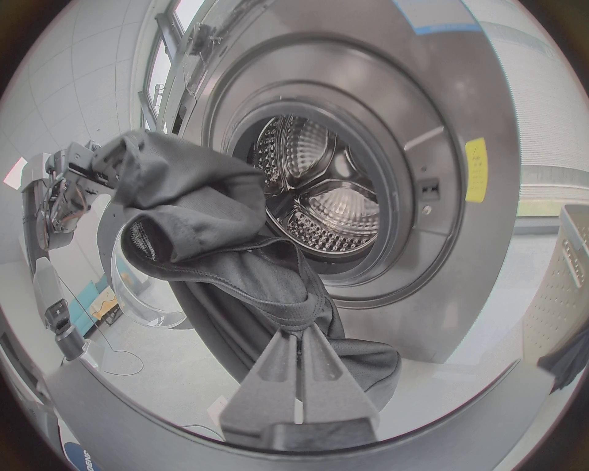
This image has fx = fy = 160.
How much more distant from the viewpoint is point [196, 120] than point [277, 109]? Answer: Point [196, 120] sits 7.9 cm further back.
Which is the more faraway one, point [338, 197] or point [362, 99]? Answer: Point [338, 197], it's more distant.
Which of point [428, 179] and point [354, 285] is the camera farther from? Answer: Point [354, 285], it's more distant.
Estimate, in the real 3D scene, the distance from point [354, 285] to point [362, 99]. Answer: Straight line: 26.4 cm.
Tell me the distance between the camera and point [426, 266]. Answer: About 16.5 cm from the camera.
